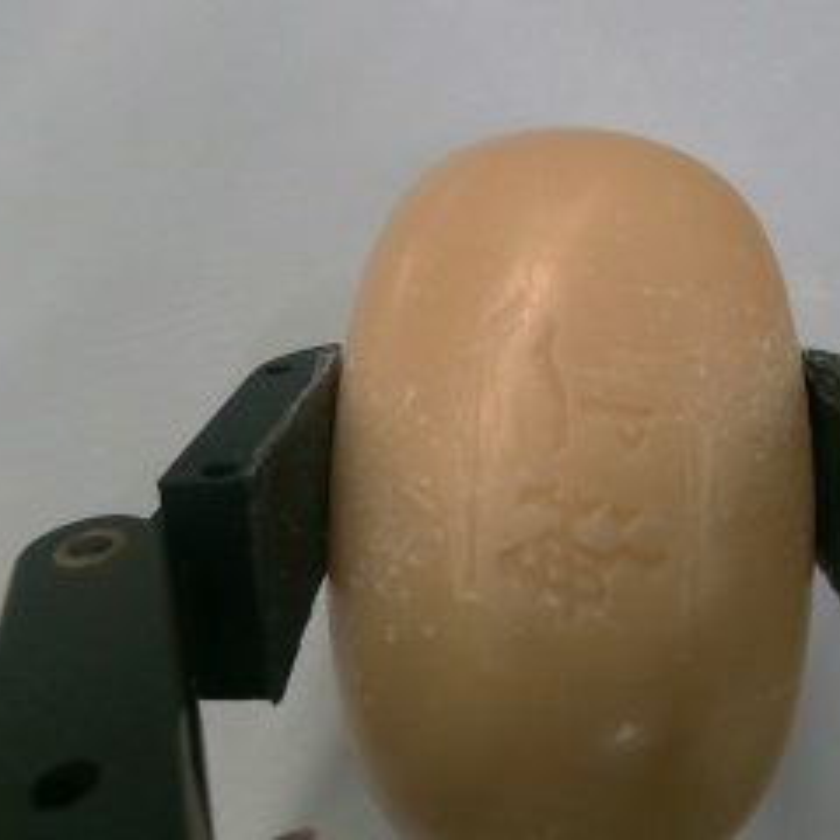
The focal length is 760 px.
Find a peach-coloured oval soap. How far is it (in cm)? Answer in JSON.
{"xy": [572, 561], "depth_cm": 7.9}
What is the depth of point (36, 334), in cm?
14.0
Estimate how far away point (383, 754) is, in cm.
8.5
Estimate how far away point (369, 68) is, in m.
0.150
